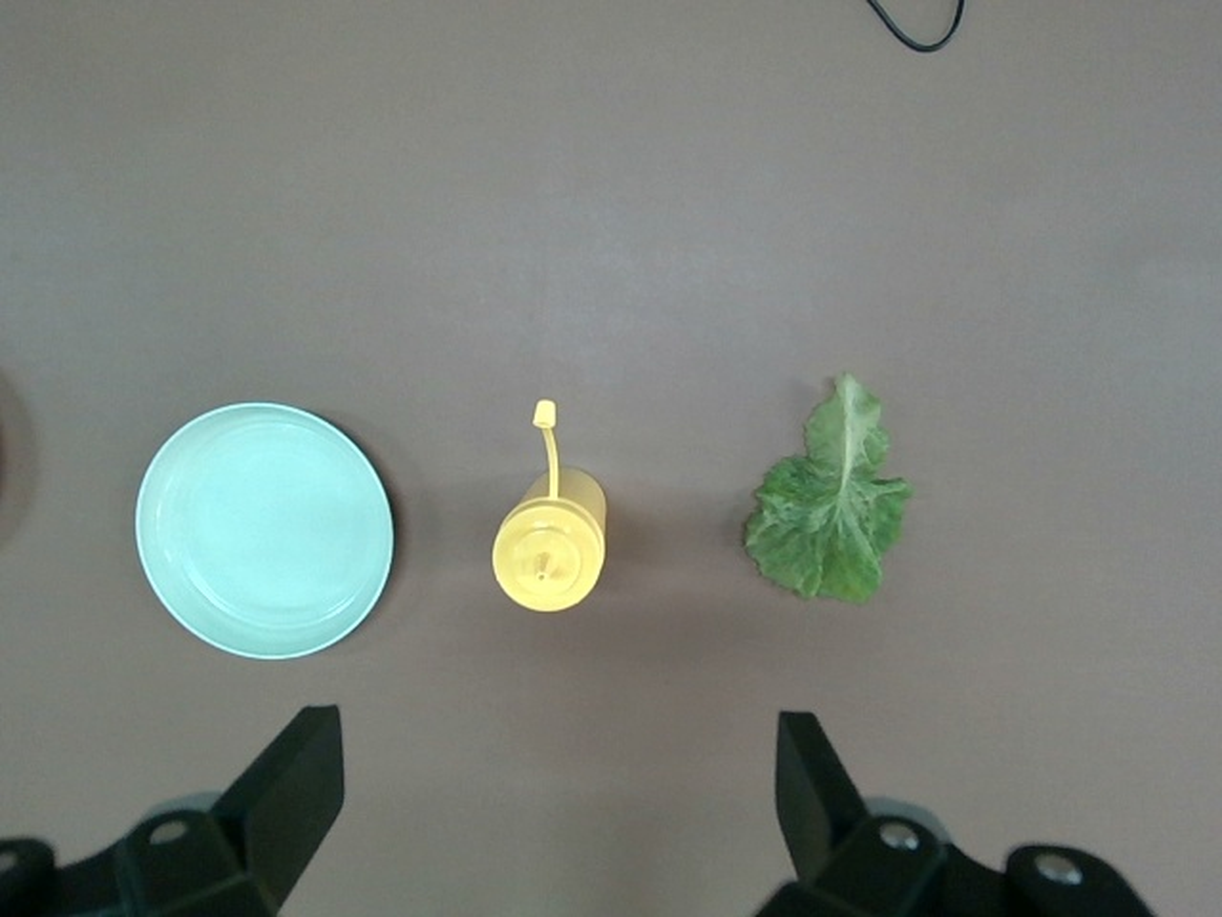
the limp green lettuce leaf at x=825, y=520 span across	105 millimetres
